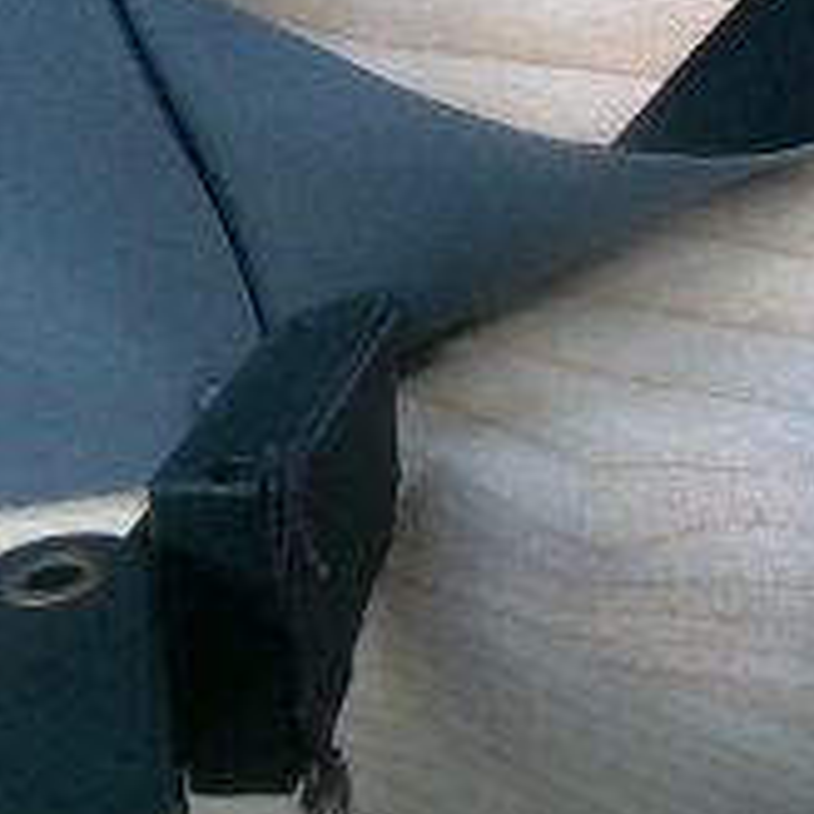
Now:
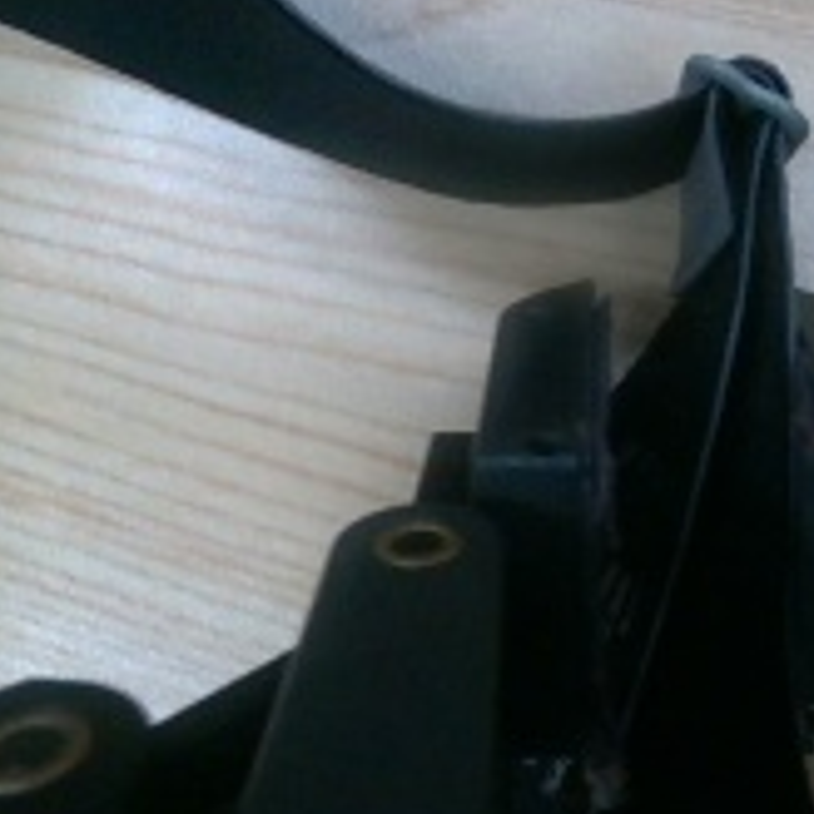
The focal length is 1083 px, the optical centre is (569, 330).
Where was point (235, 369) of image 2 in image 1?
out of view
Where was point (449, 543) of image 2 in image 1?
on the gripper
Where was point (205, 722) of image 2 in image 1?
on the gripper
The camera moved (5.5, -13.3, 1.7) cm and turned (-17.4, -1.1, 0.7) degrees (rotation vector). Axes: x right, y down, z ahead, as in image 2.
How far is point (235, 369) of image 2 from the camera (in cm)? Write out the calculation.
In image 1: out of view, so can't triangulate
Depth by eye ≈ 11.6 cm
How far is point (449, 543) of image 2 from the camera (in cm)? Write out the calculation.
In image 1: it moves with the camera, so can't triangulate
Depth by eye ≈ 7.0 cm
